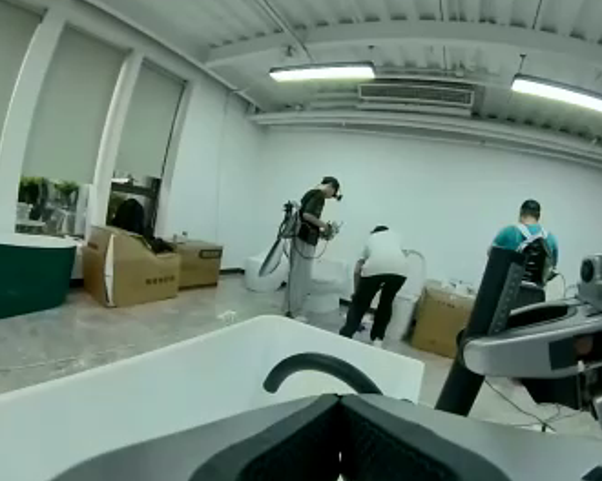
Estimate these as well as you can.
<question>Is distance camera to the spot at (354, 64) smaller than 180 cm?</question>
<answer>nope</answer>
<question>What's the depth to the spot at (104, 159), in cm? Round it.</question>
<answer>249 cm, roughly.</answer>
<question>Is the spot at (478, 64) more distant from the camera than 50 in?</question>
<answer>yep</answer>
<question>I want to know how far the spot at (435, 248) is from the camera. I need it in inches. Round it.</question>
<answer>Depth: 123 in.</answer>
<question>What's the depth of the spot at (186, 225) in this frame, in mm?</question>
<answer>The depth is 3511 mm.</answer>
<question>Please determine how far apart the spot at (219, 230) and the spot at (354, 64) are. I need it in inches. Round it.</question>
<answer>Looks like 111 in.</answer>
